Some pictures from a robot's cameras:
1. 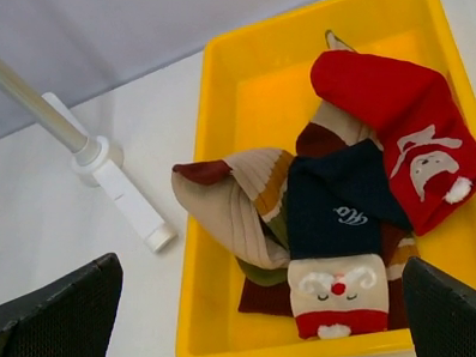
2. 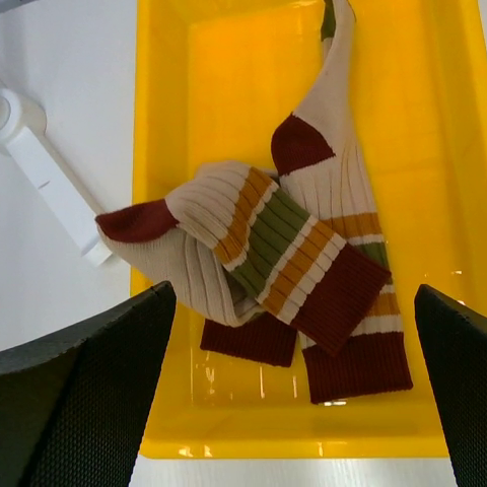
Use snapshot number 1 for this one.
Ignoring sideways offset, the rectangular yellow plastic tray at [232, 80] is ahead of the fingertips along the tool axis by 38.6 cm.
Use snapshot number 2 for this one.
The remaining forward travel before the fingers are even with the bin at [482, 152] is 11.6 cm.
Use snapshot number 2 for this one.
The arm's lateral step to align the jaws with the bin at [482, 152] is 11.3 cm right.
